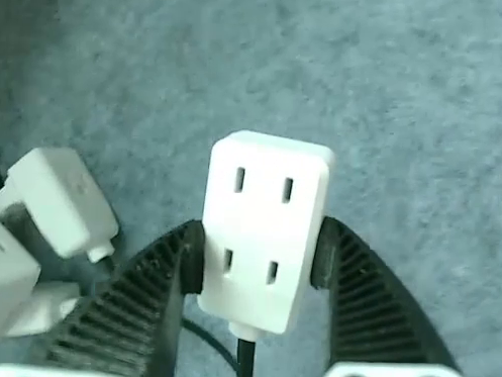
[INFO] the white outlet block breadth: 30 mm
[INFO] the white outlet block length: 50 mm
